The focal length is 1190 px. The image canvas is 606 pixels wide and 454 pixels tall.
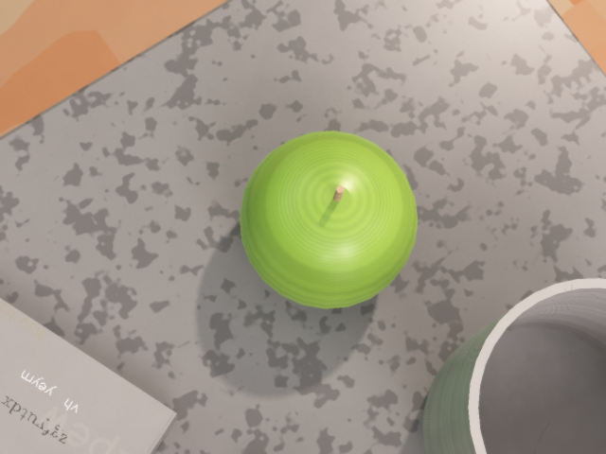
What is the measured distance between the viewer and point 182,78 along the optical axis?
17.78 inches

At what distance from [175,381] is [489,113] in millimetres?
157

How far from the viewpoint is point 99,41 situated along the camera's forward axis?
3.637 feet

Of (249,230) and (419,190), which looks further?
(419,190)

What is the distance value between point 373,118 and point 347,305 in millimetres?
84

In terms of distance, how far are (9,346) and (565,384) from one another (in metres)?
0.197

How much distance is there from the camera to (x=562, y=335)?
434mm

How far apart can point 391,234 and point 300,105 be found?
0.275 feet

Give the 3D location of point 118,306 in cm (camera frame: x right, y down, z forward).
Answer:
(-6.6, 2.9, 42.8)

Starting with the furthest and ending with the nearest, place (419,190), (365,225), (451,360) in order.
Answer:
1. (419,190)
2. (451,360)
3. (365,225)

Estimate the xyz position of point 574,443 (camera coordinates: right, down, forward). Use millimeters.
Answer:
(97, 77, 425)

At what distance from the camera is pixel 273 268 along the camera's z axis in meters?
0.395

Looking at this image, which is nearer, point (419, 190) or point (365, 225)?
point (365, 225)

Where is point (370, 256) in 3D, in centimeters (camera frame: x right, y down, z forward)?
(2.2, 1.0, 38.9)

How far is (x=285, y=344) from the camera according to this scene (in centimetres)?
43.0

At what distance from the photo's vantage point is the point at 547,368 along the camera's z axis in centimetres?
43.1

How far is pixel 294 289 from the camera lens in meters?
0.398

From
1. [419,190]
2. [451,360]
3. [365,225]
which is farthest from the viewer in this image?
[419,190]

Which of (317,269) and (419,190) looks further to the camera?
(419,190)

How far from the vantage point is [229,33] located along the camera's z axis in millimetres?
457

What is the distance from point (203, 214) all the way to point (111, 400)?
7.8 centimetres

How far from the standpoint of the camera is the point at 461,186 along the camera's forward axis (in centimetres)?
45.0

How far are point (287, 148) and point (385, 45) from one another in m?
0.084
